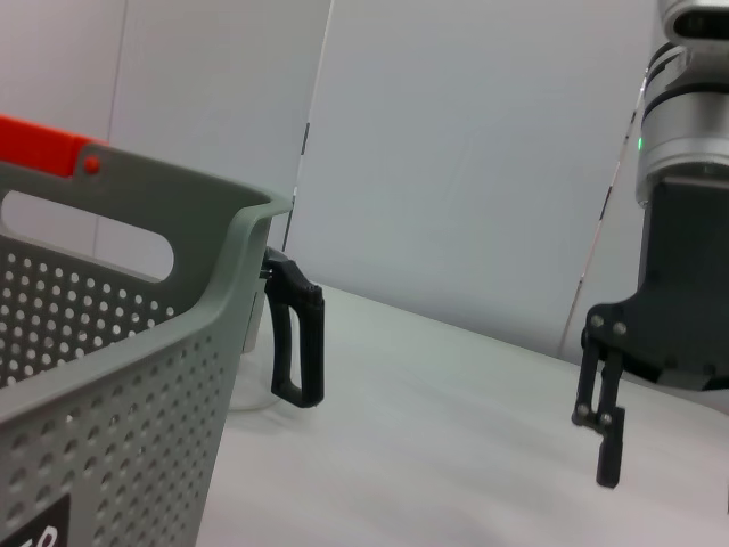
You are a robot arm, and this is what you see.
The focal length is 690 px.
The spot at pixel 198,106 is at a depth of 68.3 cm.
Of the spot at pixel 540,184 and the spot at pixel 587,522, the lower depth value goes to the spot at pixel 587,522.
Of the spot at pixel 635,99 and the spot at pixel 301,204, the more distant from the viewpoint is the spot at pixel 301,204.
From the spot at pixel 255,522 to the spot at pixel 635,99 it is 65.6 cm.
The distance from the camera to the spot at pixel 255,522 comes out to 40.4 cm.
